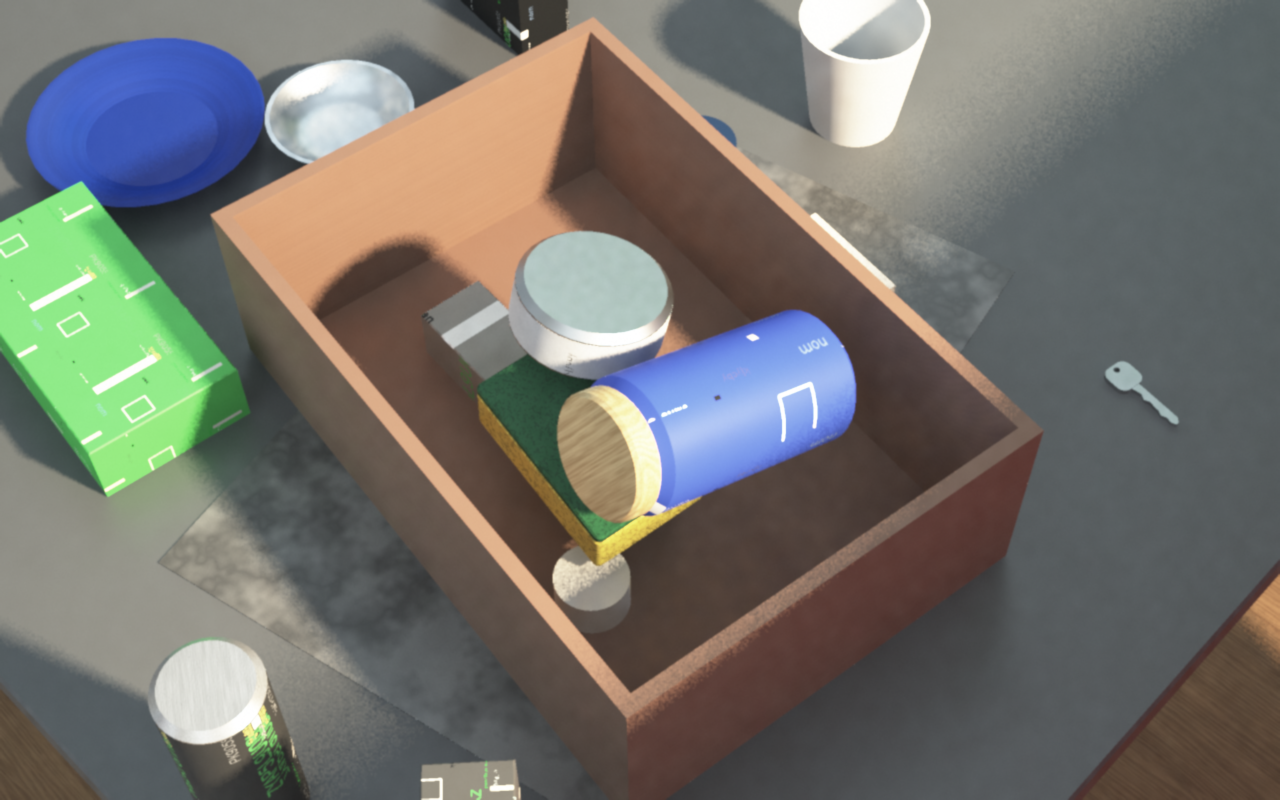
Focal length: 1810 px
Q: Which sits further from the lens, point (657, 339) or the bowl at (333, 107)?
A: bowl at (333, 107)
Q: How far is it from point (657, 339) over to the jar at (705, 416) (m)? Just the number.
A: 0.093
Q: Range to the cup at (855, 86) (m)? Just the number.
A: 1.128
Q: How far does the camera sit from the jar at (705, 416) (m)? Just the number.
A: 0.871
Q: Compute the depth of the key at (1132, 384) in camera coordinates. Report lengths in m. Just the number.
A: 1.064
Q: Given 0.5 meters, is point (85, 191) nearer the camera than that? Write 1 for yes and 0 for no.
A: 0
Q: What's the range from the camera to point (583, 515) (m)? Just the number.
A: 0.927
